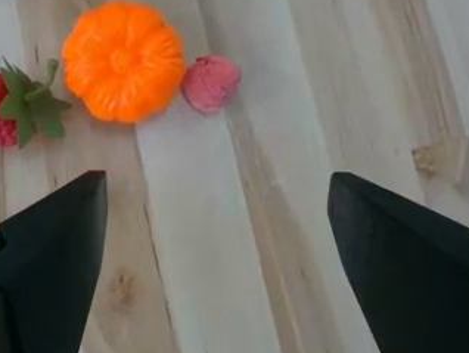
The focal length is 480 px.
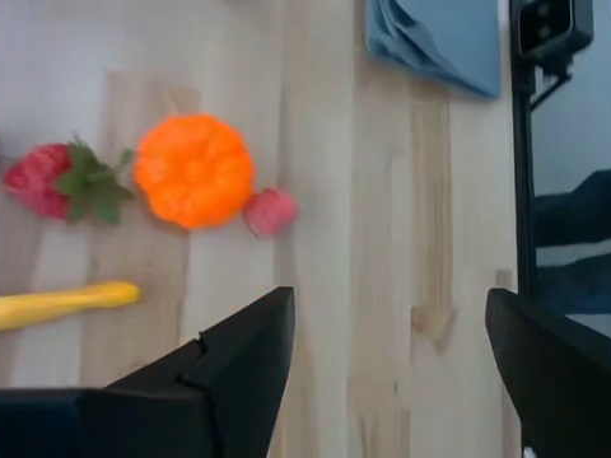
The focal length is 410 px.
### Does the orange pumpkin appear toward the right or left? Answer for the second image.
Left.

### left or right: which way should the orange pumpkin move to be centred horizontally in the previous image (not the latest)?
Right.

